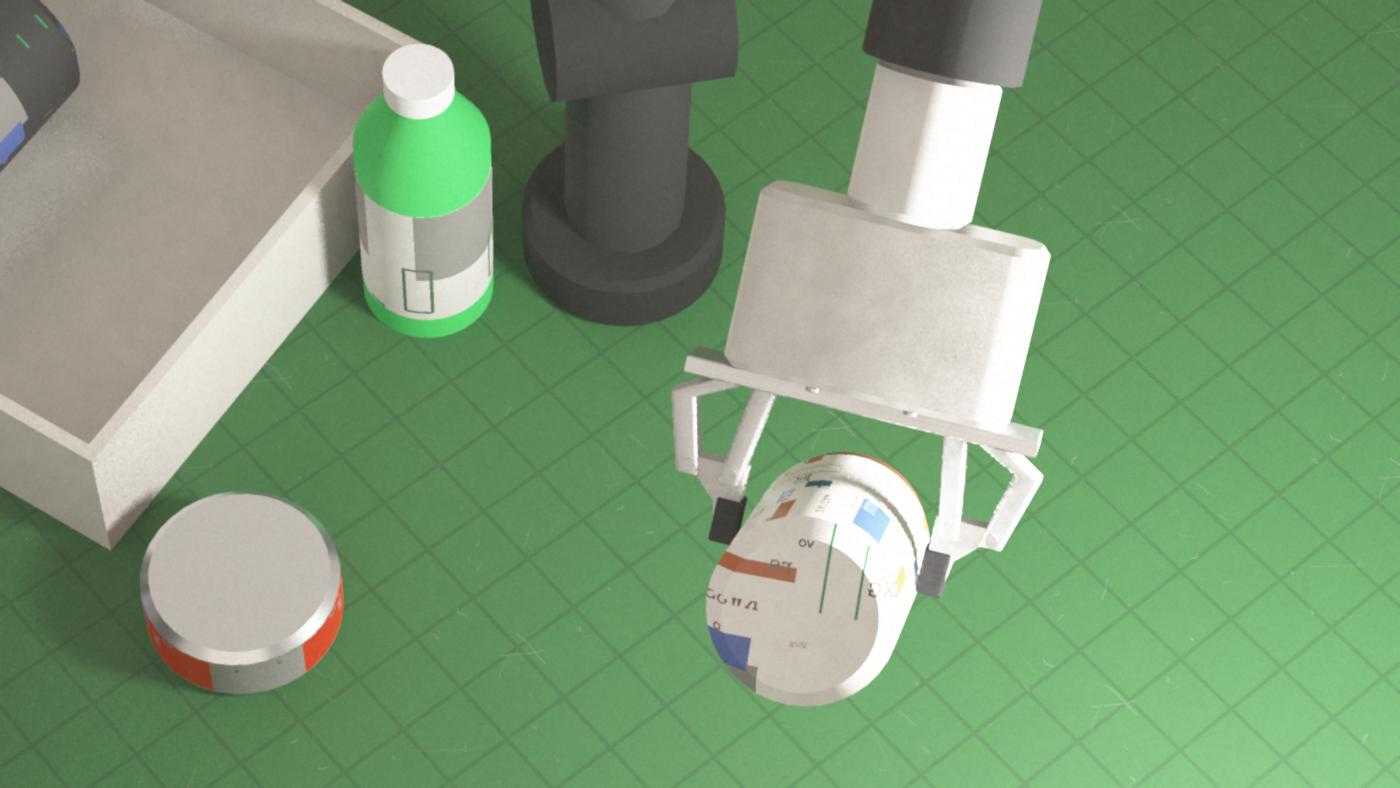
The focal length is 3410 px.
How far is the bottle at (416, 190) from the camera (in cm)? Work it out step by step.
Physical span: about 5.9 cm
Opposite edges: (356, 195), (491, 186)
Apparent span = sqrt((491 - 356)^2 + (195 - 186)^2) = 135 px
Depth = focal length * physical span / apparent span = 3410 * 5.9 / 135 = 149.0 cm
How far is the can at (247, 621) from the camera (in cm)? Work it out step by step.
Physical span: about 8.8 cm
Opposite edges: (222, 493), (262, 691)
Apparent span = sqrt((262 - 222)^2 + (691 - 493)^2) = 202 px
Depth = focal length * physical span / apparent span = 3410 * 8.8 / 202 = 148.6 cm
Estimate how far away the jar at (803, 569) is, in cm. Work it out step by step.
Physical span: about 6.1 cm
Opposite edges: (734, 538), (905, 616)
Apparent span = sqrt((905 - 734)^2 + (616 - 538)^2) = 188 px
Depth = focal length * physical span / apparent span = 3410 * 6.1 / 188 = 110.6 cm
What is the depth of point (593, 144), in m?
1.482
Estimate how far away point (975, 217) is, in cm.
160.6
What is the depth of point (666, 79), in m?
1.429
